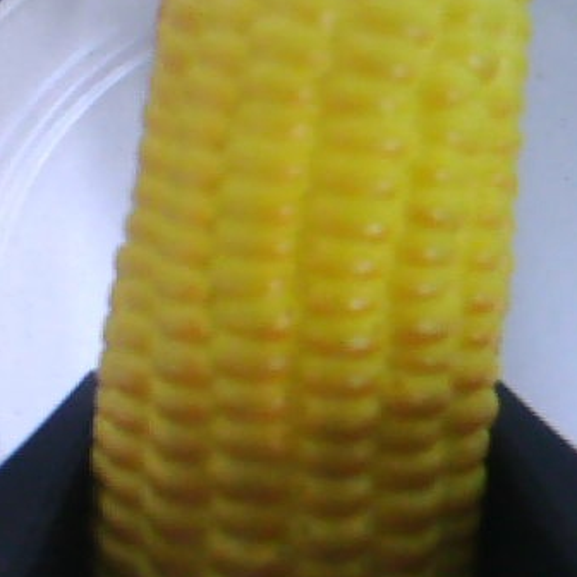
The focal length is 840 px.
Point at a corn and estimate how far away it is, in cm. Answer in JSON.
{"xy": [296, 404], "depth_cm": 7.8}
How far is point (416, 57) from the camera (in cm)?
7.9
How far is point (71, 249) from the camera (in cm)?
19.7
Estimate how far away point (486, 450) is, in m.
0.09
